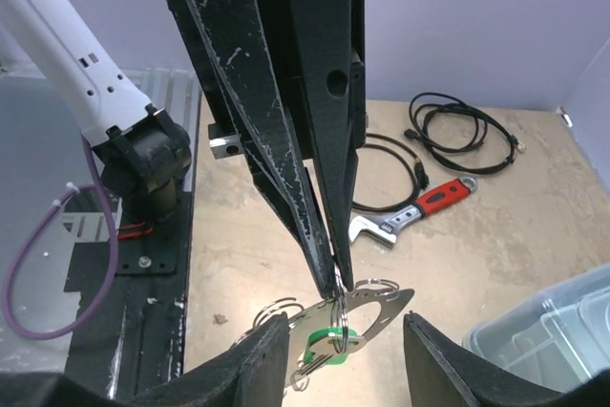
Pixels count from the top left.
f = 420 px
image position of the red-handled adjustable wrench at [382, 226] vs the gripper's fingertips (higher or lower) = higher
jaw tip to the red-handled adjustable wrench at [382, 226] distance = 44 cm
